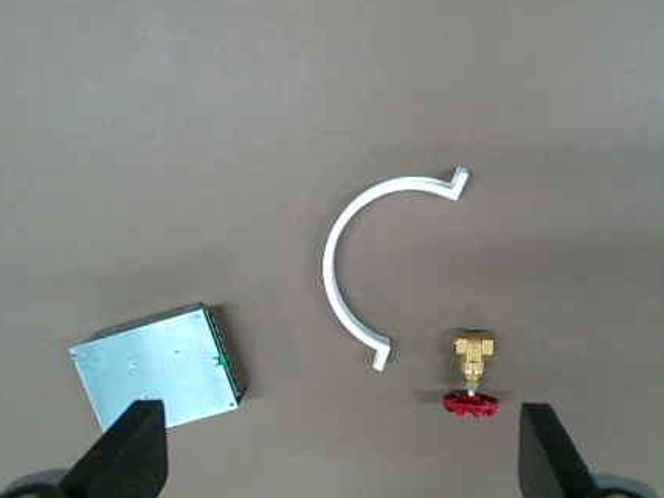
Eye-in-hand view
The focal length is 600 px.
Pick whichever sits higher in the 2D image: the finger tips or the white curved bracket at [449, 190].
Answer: the white curved bracket at [449, 190]
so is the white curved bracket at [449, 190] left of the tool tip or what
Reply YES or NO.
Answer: NO
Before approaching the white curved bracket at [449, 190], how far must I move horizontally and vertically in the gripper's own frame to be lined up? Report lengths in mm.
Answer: right 69 millimeters, up 46 millimeters
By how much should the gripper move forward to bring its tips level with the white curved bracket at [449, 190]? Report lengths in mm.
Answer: 365 millimeters
